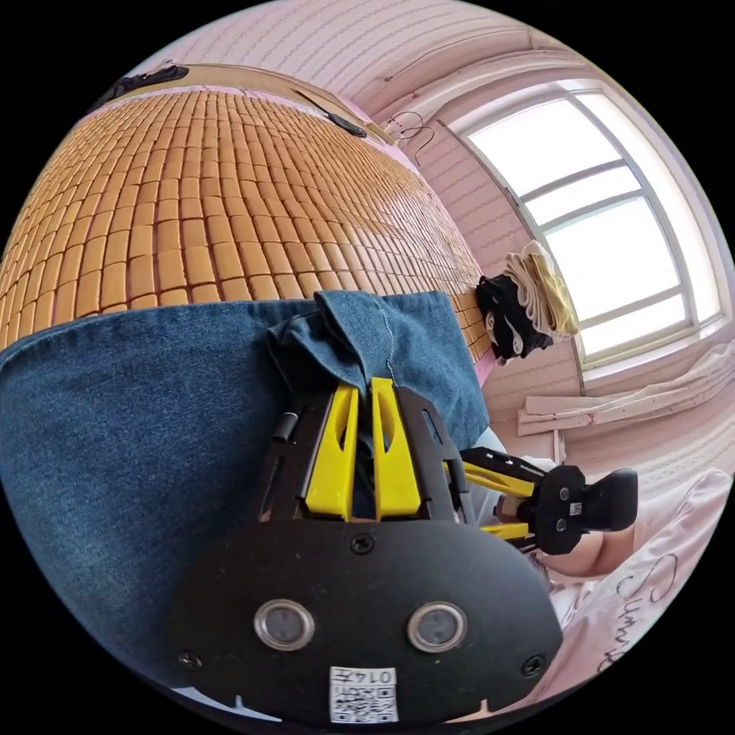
closest to cam between the point at (417, 219) and the point at (375, 233)?
point at (375, 233)

Let me know the depth of the point at (469, 533). [centimetres] Roughly is fine. Just the number.
5

What's the depth to the point at (486, 262), in centimetres? Roughly is fine. Just the number.
131

depth check: the point at (286, 256) vs the point at (326, 185), which is farther
point at (326, 185)

Compute the depth of the point at (564, 379) in camera coordinates. [centimetres] Roughly is fine. Just the number.
118

Find the distance between the point at (326, 185) and the point at (417, 219). [centimetres] Roughly is fine. Just the number.
33

Please compute the straight-line distance between the point at (564, 379) and the point at (375, 233). [centimetres] Roughly is fine. Just the number.
165

